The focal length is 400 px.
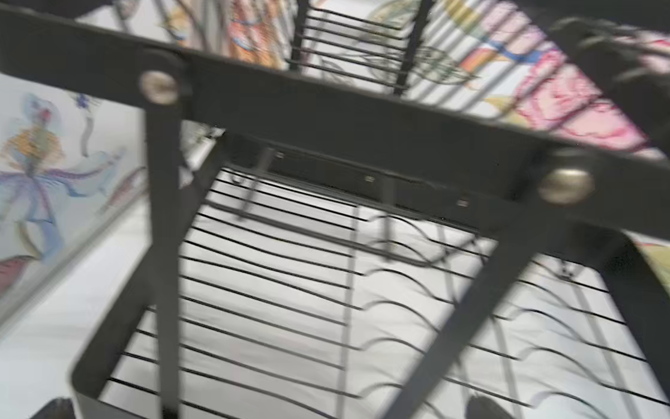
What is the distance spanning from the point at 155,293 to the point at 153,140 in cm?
6.2

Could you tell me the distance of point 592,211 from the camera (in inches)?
4.16

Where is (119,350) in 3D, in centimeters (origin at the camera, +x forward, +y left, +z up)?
(25.4, 14.6, -8.8)

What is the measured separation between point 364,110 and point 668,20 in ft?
0.182

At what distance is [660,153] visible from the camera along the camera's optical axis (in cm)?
12.2

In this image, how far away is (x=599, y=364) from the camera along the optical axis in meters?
0.380

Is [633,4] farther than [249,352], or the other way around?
[249,352]

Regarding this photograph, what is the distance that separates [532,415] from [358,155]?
31.9 centimetres

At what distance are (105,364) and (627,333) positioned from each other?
1.431 ft

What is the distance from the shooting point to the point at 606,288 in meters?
0.440

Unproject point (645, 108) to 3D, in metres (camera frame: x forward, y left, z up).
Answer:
(0.131, -0.087, 0.027)

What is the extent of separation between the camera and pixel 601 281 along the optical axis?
45.1 centimetres

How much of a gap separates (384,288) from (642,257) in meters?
0.232

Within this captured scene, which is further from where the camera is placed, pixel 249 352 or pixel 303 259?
pixel 303 259

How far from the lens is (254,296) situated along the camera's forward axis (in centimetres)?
34.4

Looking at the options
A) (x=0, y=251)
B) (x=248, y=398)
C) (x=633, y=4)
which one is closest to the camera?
(x=633, y=4)

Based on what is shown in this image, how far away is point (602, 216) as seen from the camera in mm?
107

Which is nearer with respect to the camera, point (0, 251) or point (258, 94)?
point (258, 94)

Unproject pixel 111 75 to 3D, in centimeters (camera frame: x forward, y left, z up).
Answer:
(9.4, 5.7, 3.2)

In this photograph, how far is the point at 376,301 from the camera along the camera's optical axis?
376 mm

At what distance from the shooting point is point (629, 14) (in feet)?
0.267

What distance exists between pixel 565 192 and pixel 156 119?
9.8cm

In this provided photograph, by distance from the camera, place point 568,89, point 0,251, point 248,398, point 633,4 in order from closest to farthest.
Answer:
point 633,4, point 248,398, point 0,251, point 568,89
